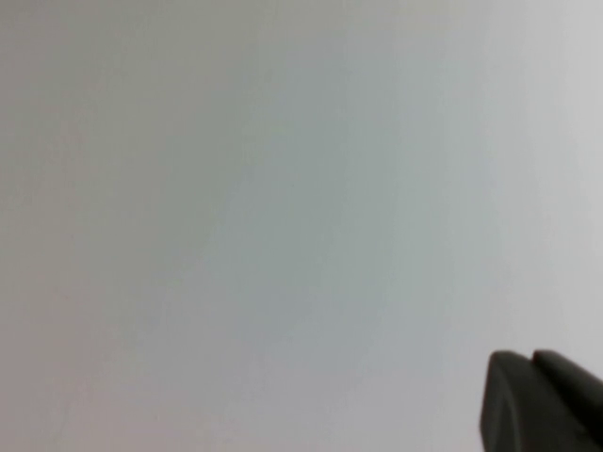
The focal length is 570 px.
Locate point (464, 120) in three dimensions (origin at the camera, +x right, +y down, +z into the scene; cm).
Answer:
(15.3, -11.1, 53.7)

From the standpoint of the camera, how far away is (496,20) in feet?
1.732

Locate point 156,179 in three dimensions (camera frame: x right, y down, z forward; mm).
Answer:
(-141, -58, 563)

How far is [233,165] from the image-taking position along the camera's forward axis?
55.6 cm

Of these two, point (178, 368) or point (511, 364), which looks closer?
point (511, 364)

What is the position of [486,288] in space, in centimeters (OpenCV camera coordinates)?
(17.5, 4.7, 53.8)

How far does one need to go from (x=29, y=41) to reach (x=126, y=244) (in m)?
0.219

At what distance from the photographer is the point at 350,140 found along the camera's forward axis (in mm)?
546

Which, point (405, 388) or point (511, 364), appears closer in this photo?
point (511, 364)

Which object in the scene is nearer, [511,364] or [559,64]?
[511,364]

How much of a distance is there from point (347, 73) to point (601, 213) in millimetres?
267

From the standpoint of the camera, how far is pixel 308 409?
55.6cm

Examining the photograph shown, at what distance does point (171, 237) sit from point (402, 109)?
0.255m

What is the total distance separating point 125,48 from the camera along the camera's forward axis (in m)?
0.557

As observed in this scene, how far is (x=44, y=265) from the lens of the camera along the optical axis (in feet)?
1.893

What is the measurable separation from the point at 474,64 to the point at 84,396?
496mm

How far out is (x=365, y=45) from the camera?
54.0cm

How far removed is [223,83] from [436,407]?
371 millimetres

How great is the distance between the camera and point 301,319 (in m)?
0.554

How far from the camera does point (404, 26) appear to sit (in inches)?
21.08

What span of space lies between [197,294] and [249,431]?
143 mm
